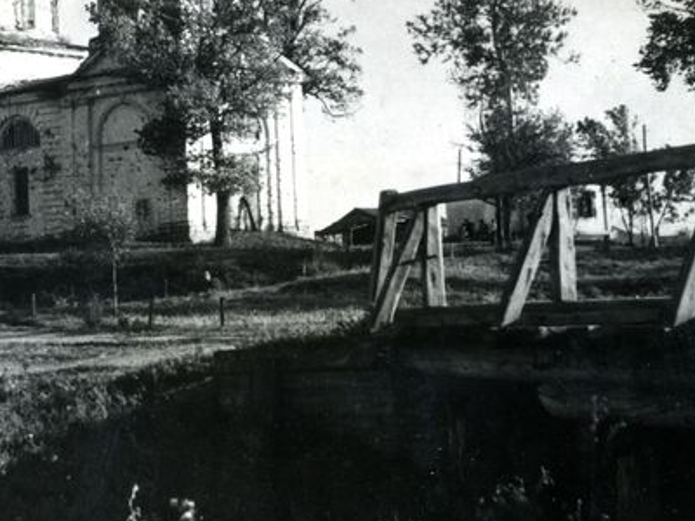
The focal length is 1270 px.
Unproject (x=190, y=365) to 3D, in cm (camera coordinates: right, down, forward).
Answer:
(-140, 94, 1130)

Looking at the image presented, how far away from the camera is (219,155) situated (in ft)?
110

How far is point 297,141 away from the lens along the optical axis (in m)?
38.1

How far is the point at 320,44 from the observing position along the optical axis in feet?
147

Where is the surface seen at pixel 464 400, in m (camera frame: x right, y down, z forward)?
(0.79, 0.95, 8.76)

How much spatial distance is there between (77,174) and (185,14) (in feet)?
19.9

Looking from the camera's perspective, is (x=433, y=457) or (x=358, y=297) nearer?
(x=433, y=457)

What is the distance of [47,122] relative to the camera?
37.3m

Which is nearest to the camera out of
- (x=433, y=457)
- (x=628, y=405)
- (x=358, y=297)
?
(x=628, y=405)

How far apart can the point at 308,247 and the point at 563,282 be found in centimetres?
2418

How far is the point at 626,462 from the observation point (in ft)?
23.4

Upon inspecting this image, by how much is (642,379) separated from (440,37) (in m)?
31.6

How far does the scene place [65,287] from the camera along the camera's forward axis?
28.8 m

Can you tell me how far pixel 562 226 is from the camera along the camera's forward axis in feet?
25.9

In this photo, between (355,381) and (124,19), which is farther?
(124,19)

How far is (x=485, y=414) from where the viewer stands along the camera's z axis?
863 cm

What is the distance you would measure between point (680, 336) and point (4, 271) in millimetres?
24820

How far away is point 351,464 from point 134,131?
27.5 meters

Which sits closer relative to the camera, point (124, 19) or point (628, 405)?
point (628, 405)

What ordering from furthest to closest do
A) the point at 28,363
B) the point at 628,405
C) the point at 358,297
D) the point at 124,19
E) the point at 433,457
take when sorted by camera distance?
1. the point at 124,19
2. the point at 358,297
3. the point at 28,363
4. the point at 433,457
5. the point at 628,405

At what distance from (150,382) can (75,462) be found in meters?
1.36

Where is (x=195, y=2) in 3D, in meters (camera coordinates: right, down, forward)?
(-4.09, -6.95, 33.88)

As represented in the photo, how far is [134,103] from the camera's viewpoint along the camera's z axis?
35356 mm
